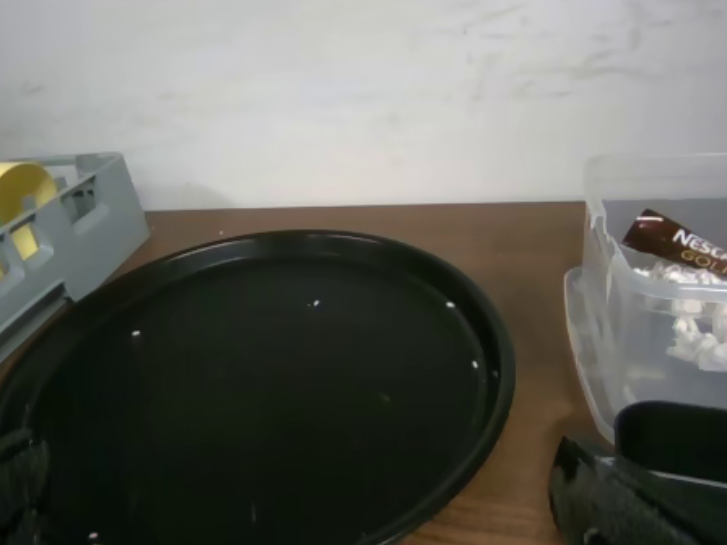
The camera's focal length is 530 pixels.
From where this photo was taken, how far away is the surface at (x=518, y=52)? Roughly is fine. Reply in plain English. Its depth is about 21 in.
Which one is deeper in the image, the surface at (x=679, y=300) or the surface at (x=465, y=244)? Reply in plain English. The surface at (x=465, y=244), by depth.
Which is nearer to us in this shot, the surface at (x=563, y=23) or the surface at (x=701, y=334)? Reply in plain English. It's the surface at (x=701, y=334).
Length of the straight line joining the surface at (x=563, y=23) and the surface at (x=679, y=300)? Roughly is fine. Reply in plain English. 14 in or so.
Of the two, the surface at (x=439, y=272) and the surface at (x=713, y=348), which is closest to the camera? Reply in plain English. Closer: the surface at (x=713, y=348)
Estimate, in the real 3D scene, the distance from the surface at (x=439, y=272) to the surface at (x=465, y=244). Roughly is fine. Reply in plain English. Around 4 in, point to point.
